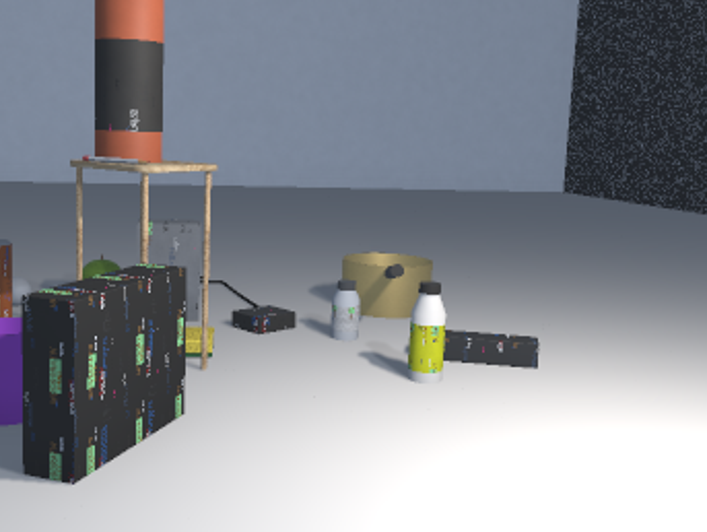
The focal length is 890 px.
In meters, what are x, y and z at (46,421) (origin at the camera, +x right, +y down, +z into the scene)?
(-0.288, 0.146, 0.826)

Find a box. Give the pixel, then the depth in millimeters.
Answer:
(491, 349), 1332 millimeters

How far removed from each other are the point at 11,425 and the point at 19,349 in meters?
0.09

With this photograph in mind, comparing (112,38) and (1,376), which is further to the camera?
(112,38)

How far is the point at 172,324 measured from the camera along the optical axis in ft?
3.25

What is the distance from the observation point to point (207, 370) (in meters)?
1.23

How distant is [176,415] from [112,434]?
0.458ft

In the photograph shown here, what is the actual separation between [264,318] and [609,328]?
628 mm

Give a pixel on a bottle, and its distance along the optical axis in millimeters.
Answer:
[345, 312], 1430 millimeters

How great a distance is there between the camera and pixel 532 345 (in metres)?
1.32

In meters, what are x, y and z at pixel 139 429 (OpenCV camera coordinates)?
(-0.228, 0.174, 0.938)

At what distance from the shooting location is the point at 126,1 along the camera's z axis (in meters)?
1.10

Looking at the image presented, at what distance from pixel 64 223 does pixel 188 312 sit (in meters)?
1.41

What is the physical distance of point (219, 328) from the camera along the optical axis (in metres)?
1.48

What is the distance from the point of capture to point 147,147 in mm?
1143

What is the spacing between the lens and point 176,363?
1008 mm

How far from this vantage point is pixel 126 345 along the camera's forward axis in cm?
89.7

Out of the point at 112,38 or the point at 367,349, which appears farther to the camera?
the point at 367,349
